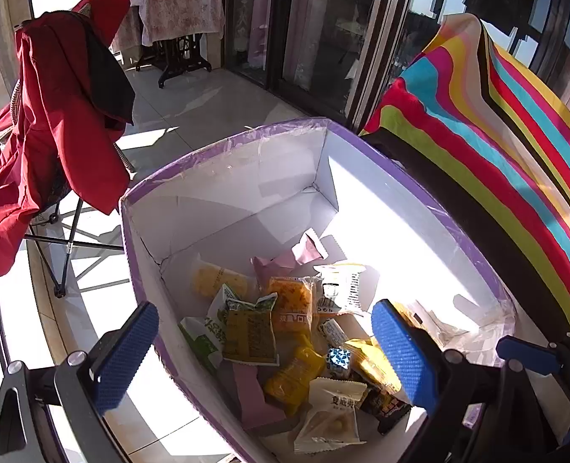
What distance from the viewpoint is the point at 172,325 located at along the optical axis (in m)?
0.191

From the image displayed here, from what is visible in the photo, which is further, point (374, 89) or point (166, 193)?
point (374, 89)

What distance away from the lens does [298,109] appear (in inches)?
53.62

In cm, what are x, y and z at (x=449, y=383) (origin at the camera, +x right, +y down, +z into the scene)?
(5.2, 4.7, 5.8)

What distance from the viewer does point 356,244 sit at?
1.085 feet

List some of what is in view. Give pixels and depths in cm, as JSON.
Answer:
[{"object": "red jacket", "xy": [55, 131], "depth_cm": 26.5}, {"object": "purple-rimmed box", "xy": [224, 143], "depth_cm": 23.8}]

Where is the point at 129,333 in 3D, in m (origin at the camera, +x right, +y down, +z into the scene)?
(-0.058, 0.039, 0.080)

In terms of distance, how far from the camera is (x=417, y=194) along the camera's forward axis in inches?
9.43

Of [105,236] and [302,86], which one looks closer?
[105,236]

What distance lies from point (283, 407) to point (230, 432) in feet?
0.291

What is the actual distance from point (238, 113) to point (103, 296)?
3.619ft

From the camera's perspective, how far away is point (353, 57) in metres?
1.073

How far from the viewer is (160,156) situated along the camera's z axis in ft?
3.406

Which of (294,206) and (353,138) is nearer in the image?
(353,138)

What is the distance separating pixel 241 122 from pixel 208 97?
362mm

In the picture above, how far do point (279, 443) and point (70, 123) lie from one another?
0.505 metres

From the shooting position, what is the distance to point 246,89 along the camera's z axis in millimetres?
1440

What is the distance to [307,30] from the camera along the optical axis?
1.131 metres
